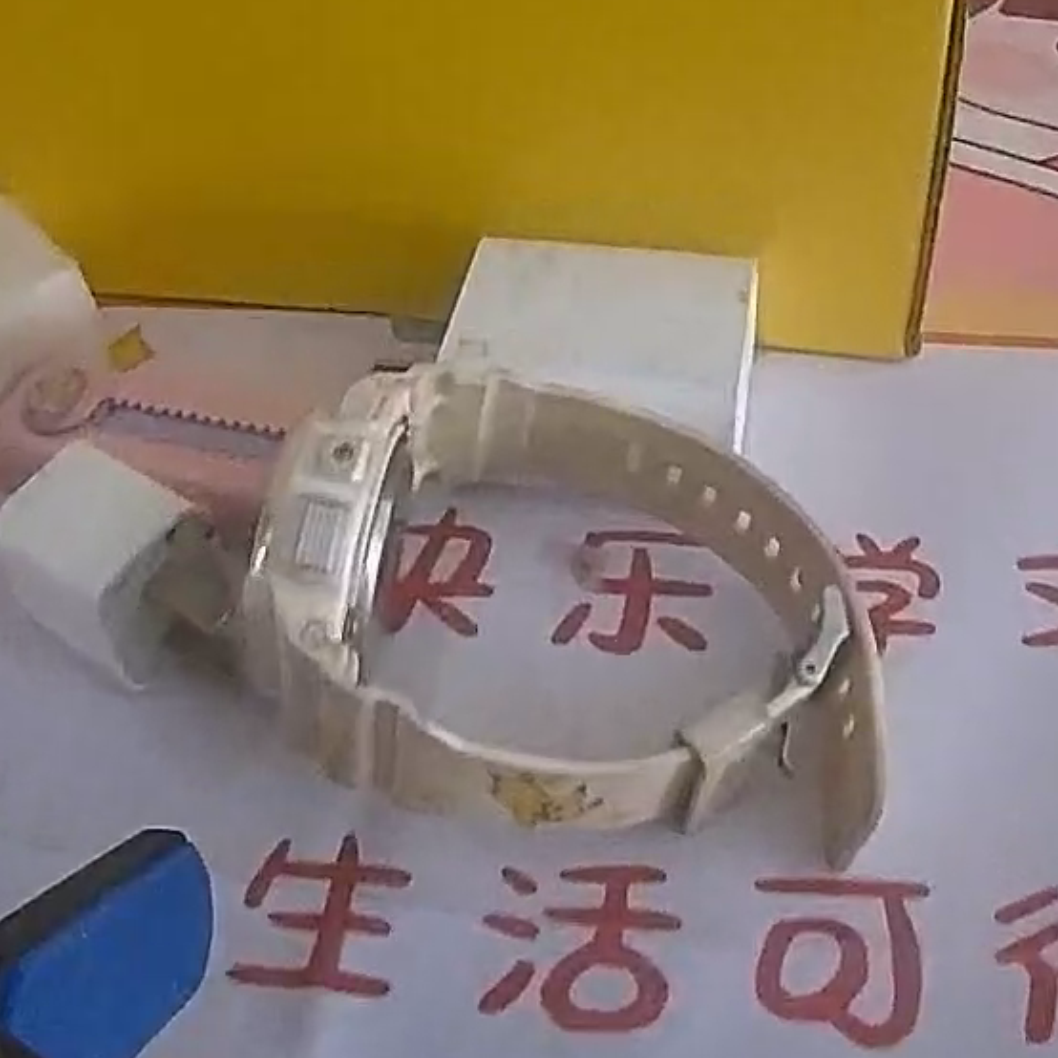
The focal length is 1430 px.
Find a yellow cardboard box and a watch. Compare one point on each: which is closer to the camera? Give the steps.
Yellow cardboard box: at (283, 14), depth ≈ 22.4 cm
Watch: at (283, 608), depth ≈ 18.1 cm
Depths: 18.1 < 22.4
Closer: watch
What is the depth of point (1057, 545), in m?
0.235
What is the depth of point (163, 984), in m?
0.123
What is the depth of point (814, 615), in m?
0.214
